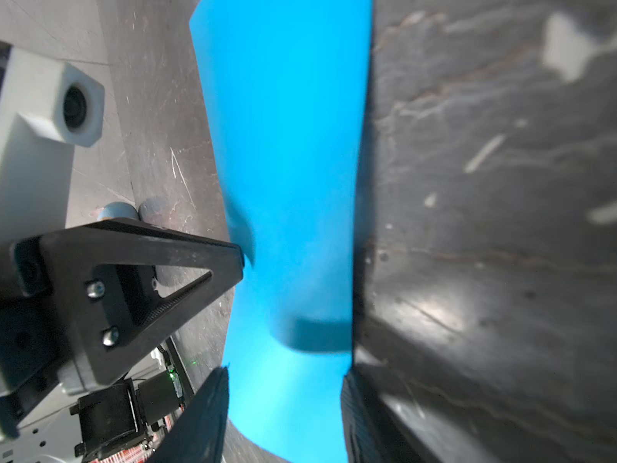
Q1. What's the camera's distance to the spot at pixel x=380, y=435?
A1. 64 mm

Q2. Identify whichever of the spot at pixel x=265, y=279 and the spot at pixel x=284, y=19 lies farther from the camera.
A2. the spot at pixel x=265, y=279

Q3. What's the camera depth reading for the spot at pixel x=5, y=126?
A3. 93 mm

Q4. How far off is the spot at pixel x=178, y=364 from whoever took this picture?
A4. 431 mm

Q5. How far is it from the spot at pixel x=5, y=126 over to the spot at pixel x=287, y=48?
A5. 116 mm

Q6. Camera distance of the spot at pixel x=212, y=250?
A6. 125 mm

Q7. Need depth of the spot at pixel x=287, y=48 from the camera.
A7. 79 mm

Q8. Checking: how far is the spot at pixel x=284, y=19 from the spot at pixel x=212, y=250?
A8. 93 mm

